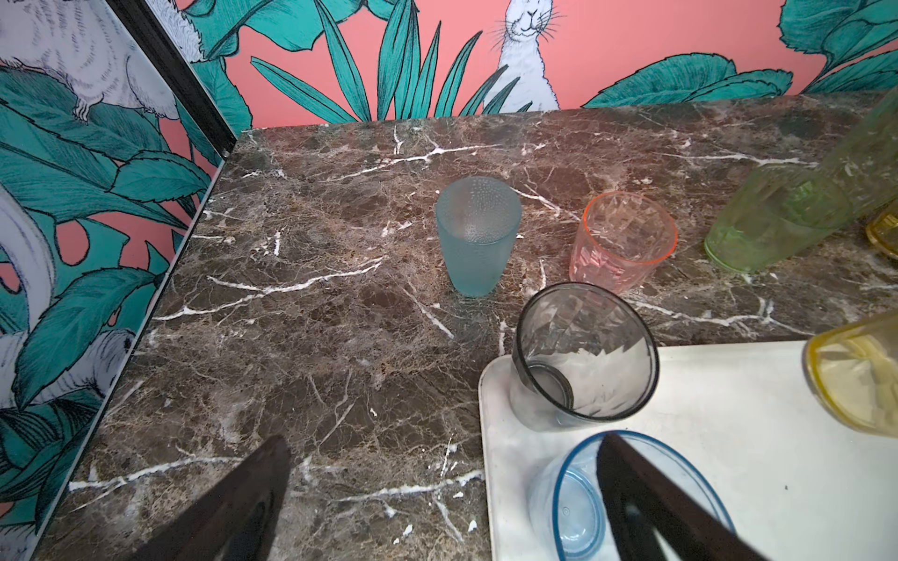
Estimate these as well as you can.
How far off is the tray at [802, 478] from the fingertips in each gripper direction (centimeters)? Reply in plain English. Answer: 30.9 centimeters to the right, 17.8 centimeters down and 10.0 centimeters forward in the hand's frame.
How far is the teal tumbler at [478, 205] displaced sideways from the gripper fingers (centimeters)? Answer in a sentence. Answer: It comes to 4.0 centimeters to the right.
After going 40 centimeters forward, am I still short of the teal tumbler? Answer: No.
